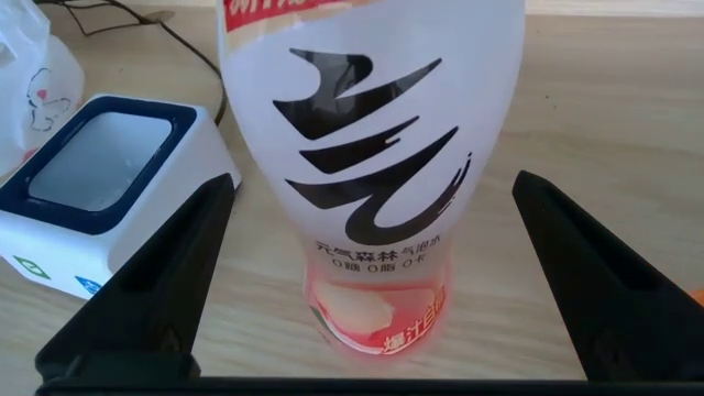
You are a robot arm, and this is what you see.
Seen from the camera, the spot at pixel (x=124, y=59) lies at a depth of 417 millimeters.
Seen from the camera, the scanner at (x=99, y=188) lies at a depth of 191 millimeters.
Seen from the camera, the spot at pixel (x=476, y=340) lies at a depth of 183 millimeters.
Seen from the camera, the spot at pixel (x=432, y=347) lies at a depth of 182 millimeters.
Seen from the camera, the spot at pixel (x=64, y=89) lies at a depth of 334 millimeters.
